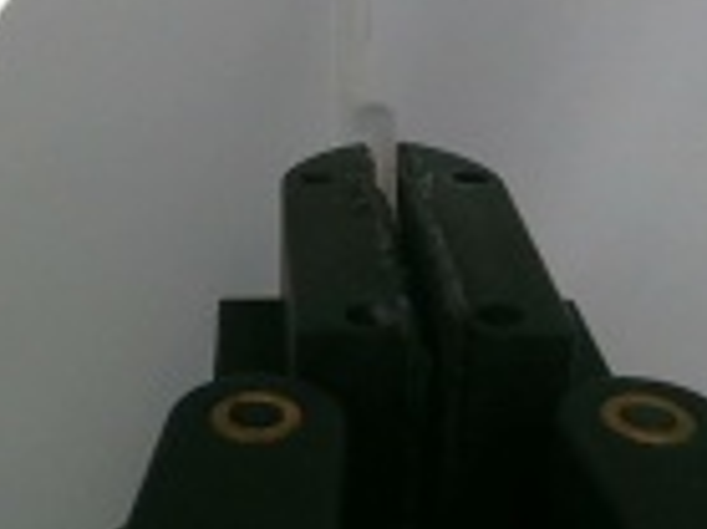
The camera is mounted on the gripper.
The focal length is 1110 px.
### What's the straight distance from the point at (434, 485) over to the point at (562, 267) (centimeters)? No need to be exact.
6 centimeters.

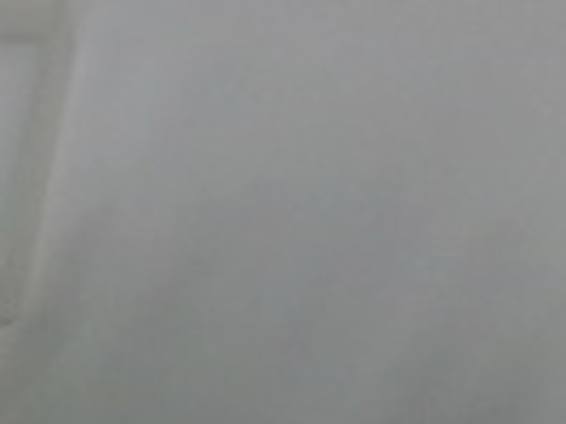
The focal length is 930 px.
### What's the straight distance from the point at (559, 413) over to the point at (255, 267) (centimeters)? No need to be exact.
6 centimeters.

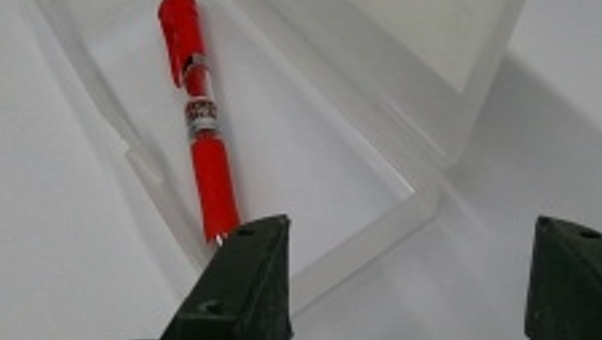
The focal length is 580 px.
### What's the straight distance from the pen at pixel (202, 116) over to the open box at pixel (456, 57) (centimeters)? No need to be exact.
9 centimeters.

